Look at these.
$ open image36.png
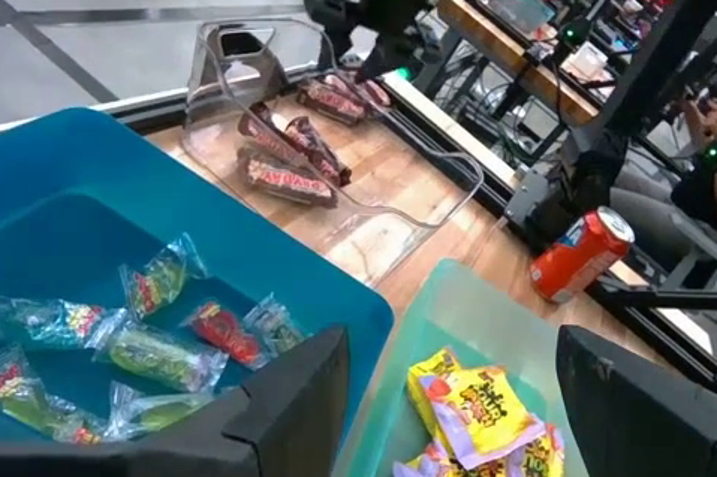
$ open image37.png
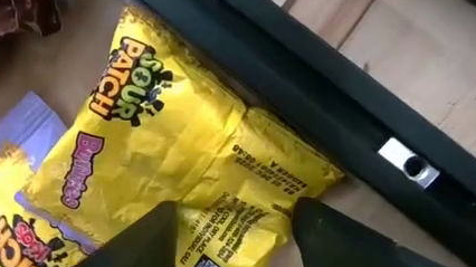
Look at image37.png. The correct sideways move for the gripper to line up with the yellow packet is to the left.
